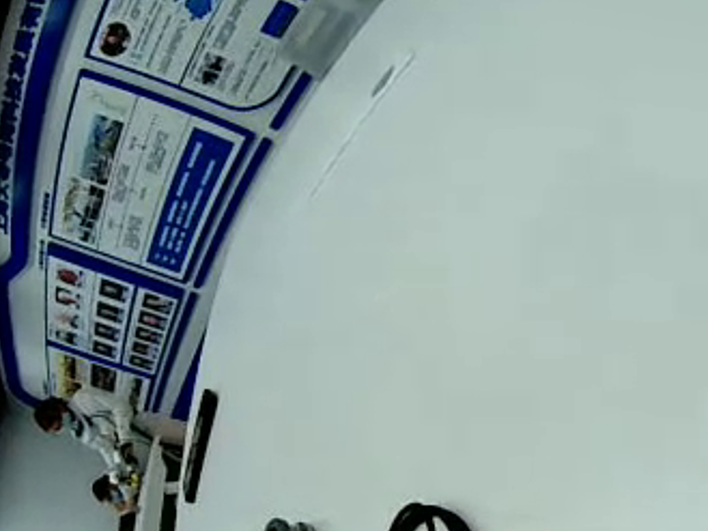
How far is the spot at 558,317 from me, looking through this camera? around 0.122 meters
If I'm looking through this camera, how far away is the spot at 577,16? around 0.183 meters
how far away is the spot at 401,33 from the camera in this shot around 0.518 meters
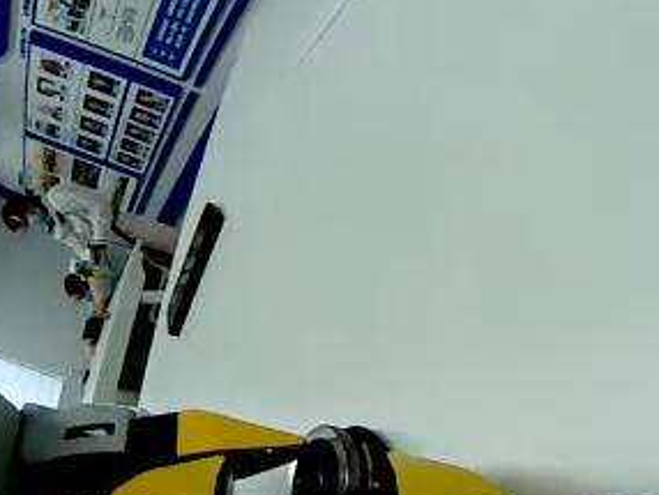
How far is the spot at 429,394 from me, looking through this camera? around 0.150 meters
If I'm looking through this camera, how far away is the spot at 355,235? around 0.236 meters
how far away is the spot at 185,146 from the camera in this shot around 3.253 meters
